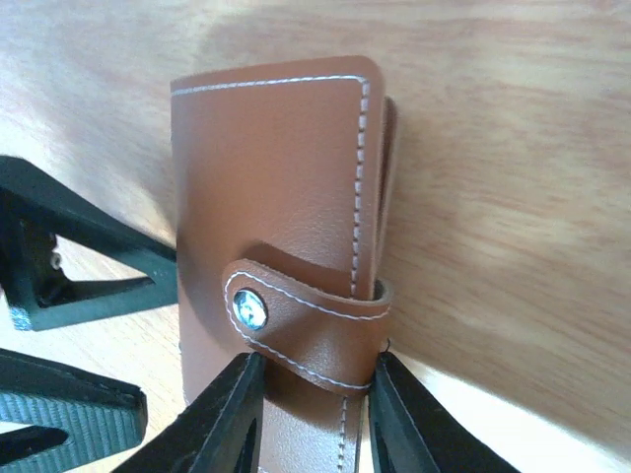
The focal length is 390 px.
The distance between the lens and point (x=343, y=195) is seven centimetres.
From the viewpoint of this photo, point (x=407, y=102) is nine centimetres away.
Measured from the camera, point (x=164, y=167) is fourteen centimetres away.
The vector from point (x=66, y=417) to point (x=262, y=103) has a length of eight centimetres.
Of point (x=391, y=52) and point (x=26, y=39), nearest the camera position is point (x=391, y=52).
